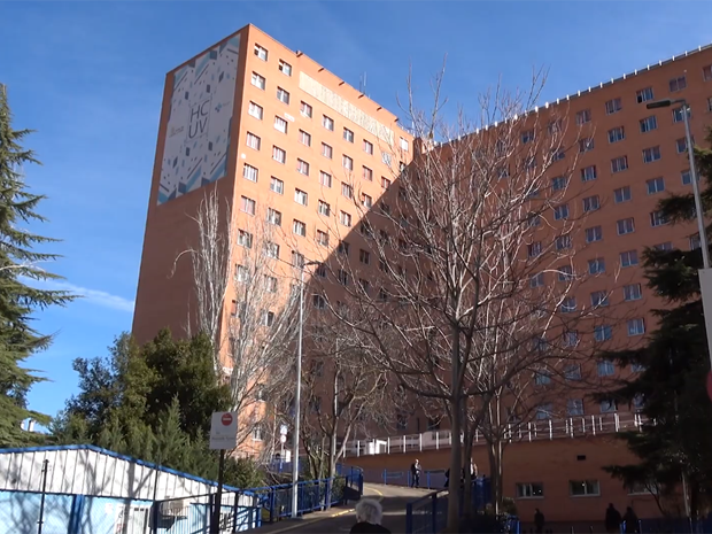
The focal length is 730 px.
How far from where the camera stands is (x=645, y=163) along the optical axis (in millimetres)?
47720

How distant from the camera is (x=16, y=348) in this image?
84.7 feet

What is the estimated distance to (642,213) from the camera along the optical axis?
1831 inches

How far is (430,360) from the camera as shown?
44.6ft

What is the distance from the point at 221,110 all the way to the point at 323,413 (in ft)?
81.9

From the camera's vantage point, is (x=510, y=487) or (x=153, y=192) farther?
(x=153, y=192)

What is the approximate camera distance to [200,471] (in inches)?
837

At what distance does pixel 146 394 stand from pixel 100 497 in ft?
31.4

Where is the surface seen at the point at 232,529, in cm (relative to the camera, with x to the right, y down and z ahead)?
(-306, 652, 1825)

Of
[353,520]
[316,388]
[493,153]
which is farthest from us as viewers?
[316,388]

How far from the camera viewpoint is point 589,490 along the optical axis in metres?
30.4

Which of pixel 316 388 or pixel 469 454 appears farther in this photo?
pixel 316 388

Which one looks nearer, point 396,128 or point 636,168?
point 636,168

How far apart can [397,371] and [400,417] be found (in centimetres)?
3085

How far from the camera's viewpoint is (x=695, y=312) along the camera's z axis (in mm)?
19525

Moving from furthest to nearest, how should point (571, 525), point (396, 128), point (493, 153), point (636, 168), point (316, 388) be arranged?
point (396, 128) → point (636, 168) → point (316, 388) → point (571, 525) → point (493, 153)

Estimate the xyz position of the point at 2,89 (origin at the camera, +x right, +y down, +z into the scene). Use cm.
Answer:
(-1315, -663, 2763)

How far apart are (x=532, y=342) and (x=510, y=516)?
4.95m

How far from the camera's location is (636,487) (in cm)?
2879

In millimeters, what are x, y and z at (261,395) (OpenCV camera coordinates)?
(-4075, 5537, 31683)

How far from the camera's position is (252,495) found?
20.7 m

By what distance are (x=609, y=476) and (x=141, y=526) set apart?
1986 cm

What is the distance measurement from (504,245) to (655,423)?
8633 millimetres
